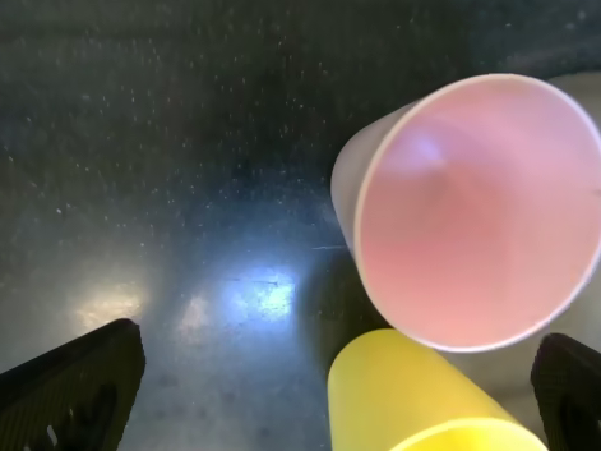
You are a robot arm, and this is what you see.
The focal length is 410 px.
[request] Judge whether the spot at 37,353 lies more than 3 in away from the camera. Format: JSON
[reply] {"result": true}
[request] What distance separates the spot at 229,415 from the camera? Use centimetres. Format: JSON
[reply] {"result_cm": 20.2}
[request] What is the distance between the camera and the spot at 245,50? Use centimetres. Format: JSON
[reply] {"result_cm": 16.8}
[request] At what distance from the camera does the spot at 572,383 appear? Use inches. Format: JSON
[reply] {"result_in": 3.1}
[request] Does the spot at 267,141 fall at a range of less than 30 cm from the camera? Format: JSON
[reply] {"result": true}
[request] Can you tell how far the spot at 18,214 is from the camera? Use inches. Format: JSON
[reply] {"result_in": 6.6}
